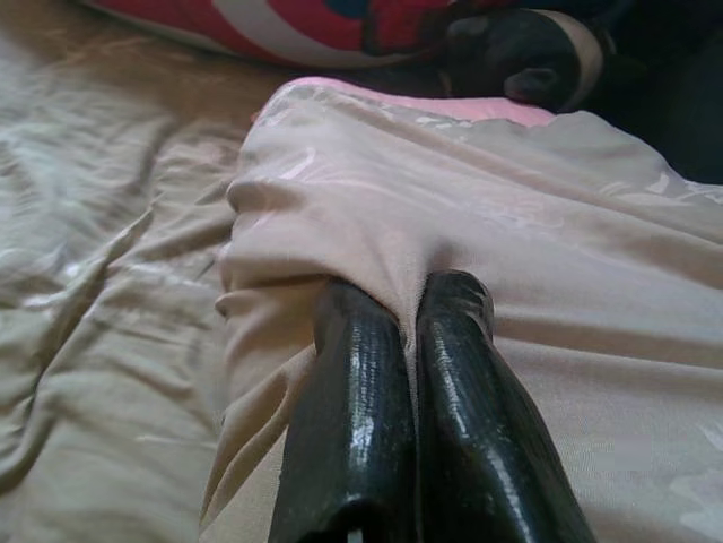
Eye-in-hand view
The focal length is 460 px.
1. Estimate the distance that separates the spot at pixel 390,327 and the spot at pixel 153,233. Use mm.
415 mm
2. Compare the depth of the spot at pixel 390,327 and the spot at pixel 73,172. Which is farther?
the spot at pixel 73,172
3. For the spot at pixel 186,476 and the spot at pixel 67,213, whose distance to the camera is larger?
the spot at pixel 67,213
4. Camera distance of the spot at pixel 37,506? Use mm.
285 mm
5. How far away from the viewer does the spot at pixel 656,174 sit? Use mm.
346 mm
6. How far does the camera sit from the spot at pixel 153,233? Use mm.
431 mm
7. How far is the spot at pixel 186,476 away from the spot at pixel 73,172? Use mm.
325 mm
